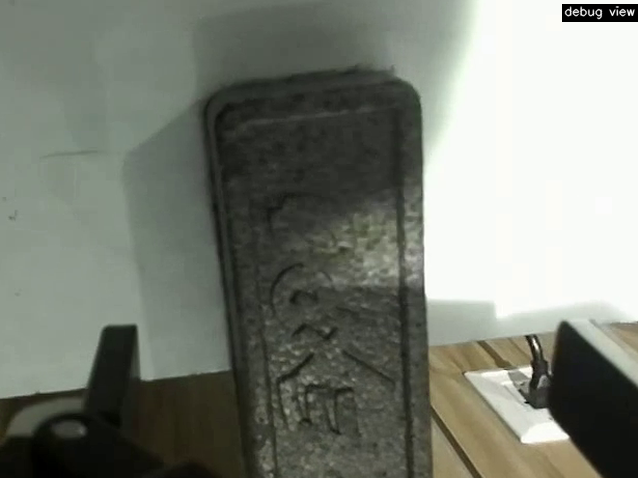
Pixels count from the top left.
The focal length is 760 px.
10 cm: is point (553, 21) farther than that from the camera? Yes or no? Yes.
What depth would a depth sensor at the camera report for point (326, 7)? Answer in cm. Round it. 21 cm.
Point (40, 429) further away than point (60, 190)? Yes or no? No.
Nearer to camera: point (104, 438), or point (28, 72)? Point (104, 438).
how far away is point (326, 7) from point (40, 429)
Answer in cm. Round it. 14 cm.
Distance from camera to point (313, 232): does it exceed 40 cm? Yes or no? No.
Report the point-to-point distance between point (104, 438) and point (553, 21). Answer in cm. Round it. 17 cm.
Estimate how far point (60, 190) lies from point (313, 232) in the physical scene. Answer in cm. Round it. 7 cm.
